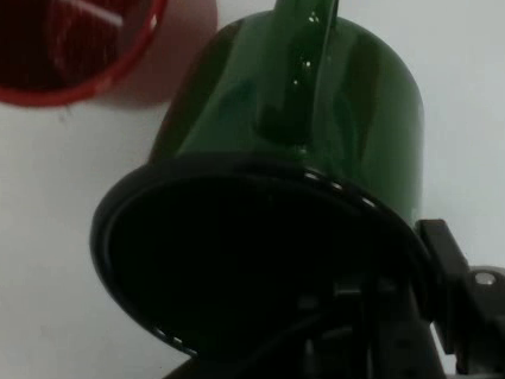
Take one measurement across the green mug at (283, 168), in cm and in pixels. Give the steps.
Actual size ≈ 10.2 cm
Edges: (110, 293), (411, 78)
Apparent size = √((411 − 110)² + (293 − 78)²) = 370 px
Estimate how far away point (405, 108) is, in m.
0.196
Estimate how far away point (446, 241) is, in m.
0.176
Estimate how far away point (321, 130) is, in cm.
15.9
